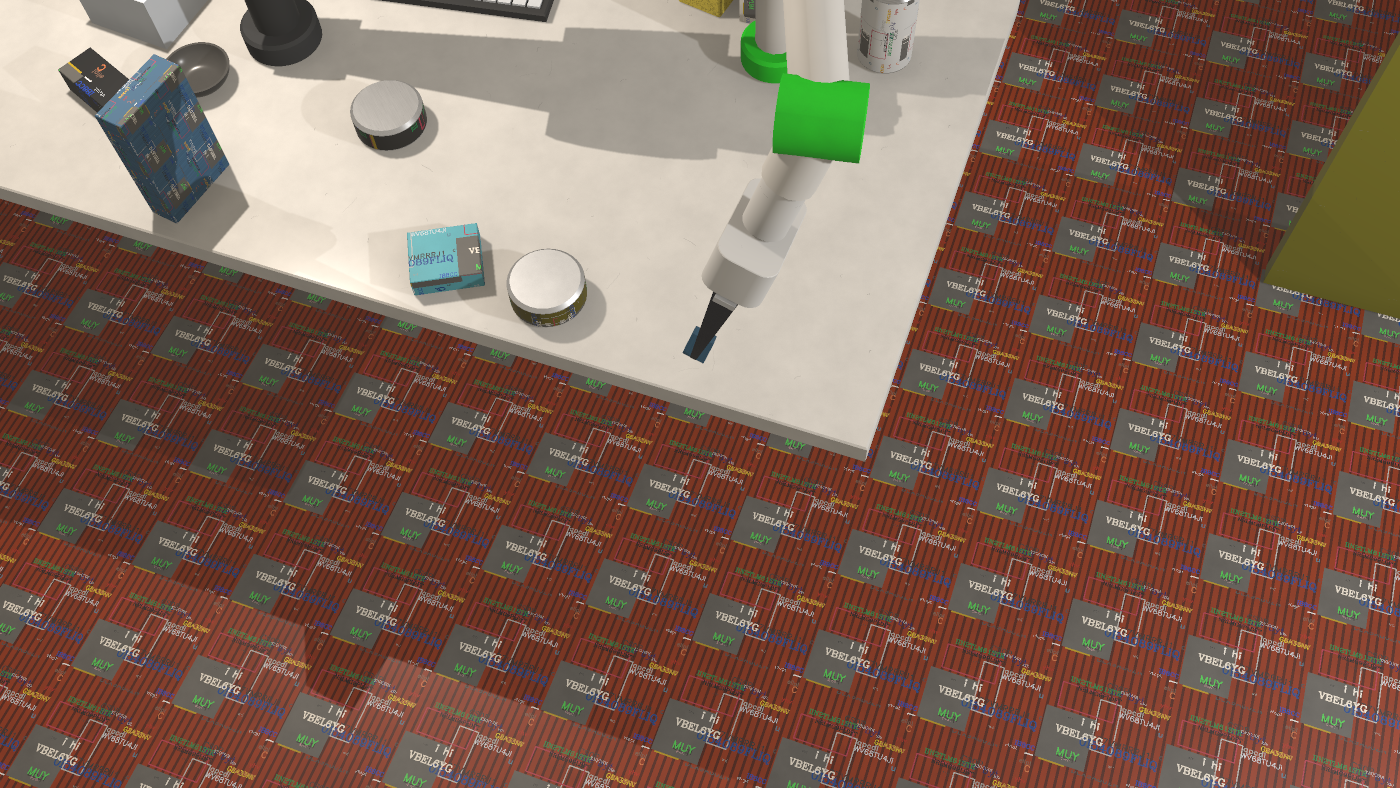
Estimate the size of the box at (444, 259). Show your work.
True span ≈ 8.0 cm
Edges: (409, 264), (481, 254)
Span in pixels = √((481 − 409)² + (264 − 254)²) = 73 px
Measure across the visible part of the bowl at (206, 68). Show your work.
True span ≈ 6.6 cm
Edges: (187, 44), (220, 86)
Span in pixels = √((220 − 187)² + (86 − 44)²) = 53 px
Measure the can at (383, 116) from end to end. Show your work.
True span ≈ 8.3 cm
Edges: (354, 126), (422, 104)
Span in pixels = √((422 − 354)² + (126 − 104)²) = 71 px
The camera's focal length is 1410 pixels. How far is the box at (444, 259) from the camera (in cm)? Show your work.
Depth = focal length × true span ÷ span in pixels = 1410 × 8.0 ÷ 73 = 154.5 cm
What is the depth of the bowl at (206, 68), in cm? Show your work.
Depth = focal length × true span ÷ span in pixels = 1410 × 6.6 ÷ 53 = 175.6 cm
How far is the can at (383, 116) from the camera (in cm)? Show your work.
Depth = focal length × true span ÷ span in pixels = 1410 × 8.3 ÷ 71 = 164.8 cm
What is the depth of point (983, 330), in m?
2.228
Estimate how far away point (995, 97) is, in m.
2.463
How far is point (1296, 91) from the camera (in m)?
2.451
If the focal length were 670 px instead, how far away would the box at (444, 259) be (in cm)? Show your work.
Depth = focal length × true span ÷ span in pixels = 670 × 8.0 ÷ 73 = 73.4 cm
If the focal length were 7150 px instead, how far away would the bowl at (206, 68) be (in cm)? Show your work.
Depth = focal length × true span ÷ span in pixels = 7150 × 6.6 ÷ 53 = 890.4 cm
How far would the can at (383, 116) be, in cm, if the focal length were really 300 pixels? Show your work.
Depth = focal length × true span ÷ span in pixels = 300 × 8.3 ÷ 71 = 35.1 cm
